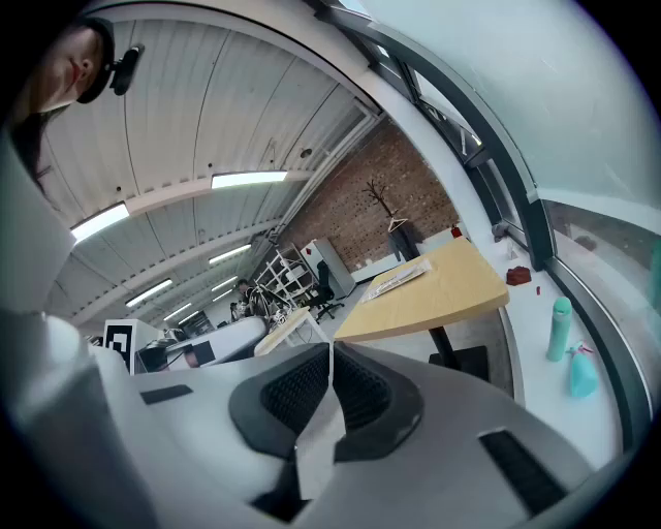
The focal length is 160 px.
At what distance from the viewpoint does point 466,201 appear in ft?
3.94

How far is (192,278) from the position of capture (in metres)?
3.86

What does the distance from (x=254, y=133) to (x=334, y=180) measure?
192.4cm

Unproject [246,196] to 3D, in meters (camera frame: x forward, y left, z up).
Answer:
(2.707, 1.704, 1.388)

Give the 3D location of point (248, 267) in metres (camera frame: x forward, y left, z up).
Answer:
(5.613, 3.256, -0.008)

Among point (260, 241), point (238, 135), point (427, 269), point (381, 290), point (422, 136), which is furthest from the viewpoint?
point (260, 241)

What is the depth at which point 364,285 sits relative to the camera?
11.969 feet

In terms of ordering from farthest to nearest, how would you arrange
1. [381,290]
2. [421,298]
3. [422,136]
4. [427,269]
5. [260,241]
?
[260,241]
[422,136]
[381,290]
[427,269]
[421,298]

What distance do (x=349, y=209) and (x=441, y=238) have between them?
6.318 ft

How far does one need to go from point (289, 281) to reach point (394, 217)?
3366 mm

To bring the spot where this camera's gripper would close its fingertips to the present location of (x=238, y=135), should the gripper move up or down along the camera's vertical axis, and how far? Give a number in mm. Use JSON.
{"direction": "up", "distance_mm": 1694}

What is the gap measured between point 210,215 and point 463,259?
352.2 cm

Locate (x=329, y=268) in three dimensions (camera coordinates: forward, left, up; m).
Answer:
(3.528, 0.056, -0.029)

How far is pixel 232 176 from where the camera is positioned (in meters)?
1.61

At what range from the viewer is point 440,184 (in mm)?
2081

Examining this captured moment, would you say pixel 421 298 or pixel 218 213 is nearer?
pixel 421 298

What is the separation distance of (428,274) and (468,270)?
18.3 cm

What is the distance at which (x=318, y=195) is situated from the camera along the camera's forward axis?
11.604 feet

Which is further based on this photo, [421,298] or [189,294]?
[189,294]

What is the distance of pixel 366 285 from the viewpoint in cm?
357.4

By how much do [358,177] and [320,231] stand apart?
166.9 centimetres

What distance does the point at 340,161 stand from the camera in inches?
113.69

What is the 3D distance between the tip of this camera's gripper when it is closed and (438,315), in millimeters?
397

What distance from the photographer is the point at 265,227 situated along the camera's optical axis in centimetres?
426.5

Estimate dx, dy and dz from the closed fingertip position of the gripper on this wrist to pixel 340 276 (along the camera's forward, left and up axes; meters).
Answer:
(3.535, -0.192, -0.172)

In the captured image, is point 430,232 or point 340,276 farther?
point 340,276

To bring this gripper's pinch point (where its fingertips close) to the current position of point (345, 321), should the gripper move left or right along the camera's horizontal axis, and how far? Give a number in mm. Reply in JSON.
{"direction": "right", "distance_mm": 68}
